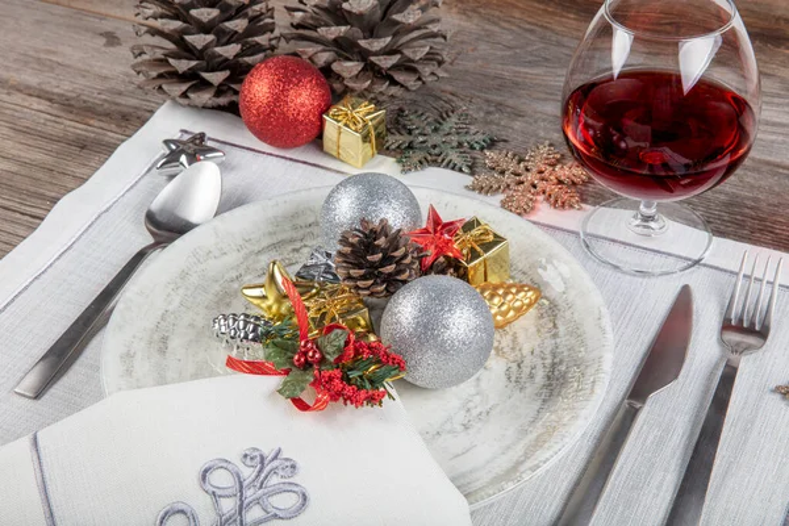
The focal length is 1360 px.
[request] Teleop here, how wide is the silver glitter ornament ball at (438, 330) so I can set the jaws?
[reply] The real width of the silver glitter ornament ball at (438, 330) is roughly 0.056 m.
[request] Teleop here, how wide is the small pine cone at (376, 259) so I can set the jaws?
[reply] The real width of the small pine cone at (376, 259) is roughly 0.045 m.
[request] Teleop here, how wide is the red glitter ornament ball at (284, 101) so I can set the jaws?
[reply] The real width of the red glitter ornament ball at (284, 101) is roughly 0.060 m.
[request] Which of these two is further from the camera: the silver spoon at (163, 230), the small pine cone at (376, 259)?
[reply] Out of the silver spoon at (163, 230) and the small pine cone at (376, 259), the one further from the camera is the silver spoon.
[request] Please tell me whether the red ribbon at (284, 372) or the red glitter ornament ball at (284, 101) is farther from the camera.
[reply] Of the red ribbon at (284, 372) and the red glitter ornament ball at (284, 101), the more distant from the viewpoint is the red glitter ornament ball.
